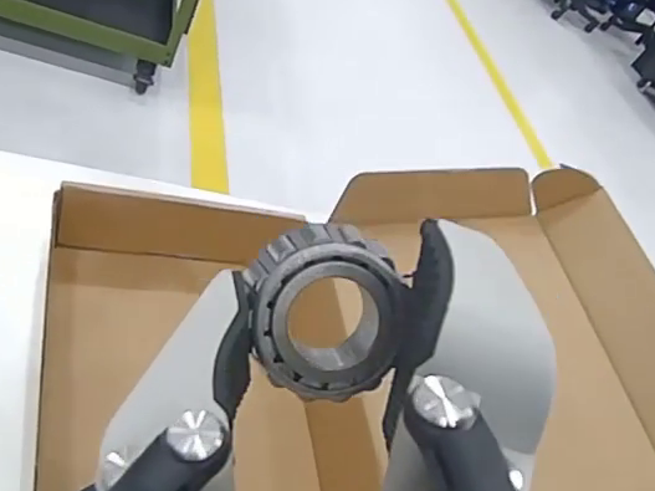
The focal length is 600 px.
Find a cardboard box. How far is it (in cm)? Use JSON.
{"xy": [651, 474], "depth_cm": 41.2}
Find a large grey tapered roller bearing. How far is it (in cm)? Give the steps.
Pixel: (310, 255)
Endpoints: (319, 225), (338, 399)
Span in pixels = sqrt((338 - 319)^2 + (399 - 225)^2) = 175 px
Real span ≈ 3.9 cm
Depth = focal length * real span / span in pixels = 600 * 3.9 / 175 = 13.4 cm
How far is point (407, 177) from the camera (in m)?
0.507
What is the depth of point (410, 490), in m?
0.089
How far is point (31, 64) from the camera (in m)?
1.470
